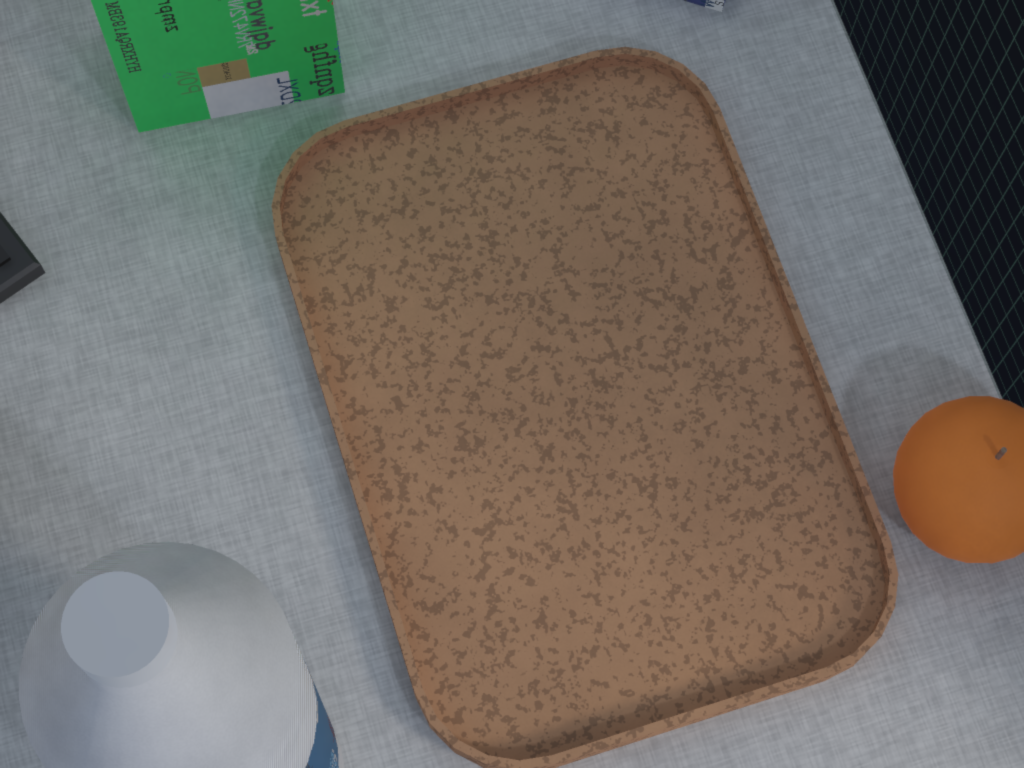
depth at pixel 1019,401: 1.290 m
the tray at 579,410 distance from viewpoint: 0.892 m
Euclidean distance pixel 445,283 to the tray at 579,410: 0.088 m
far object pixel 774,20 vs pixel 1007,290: pixel 1007,290
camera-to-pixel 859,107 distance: 0.948 m
